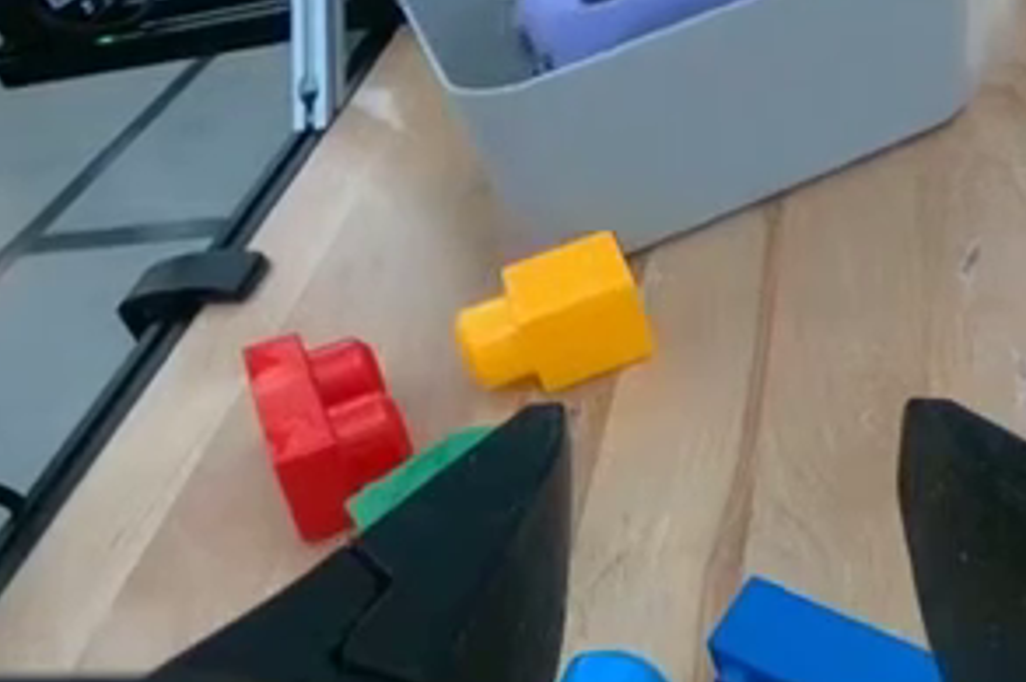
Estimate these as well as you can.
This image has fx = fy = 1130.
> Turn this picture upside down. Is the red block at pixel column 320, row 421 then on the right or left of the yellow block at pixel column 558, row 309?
Right.
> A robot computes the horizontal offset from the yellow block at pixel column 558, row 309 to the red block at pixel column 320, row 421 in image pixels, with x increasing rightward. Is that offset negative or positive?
Negative.
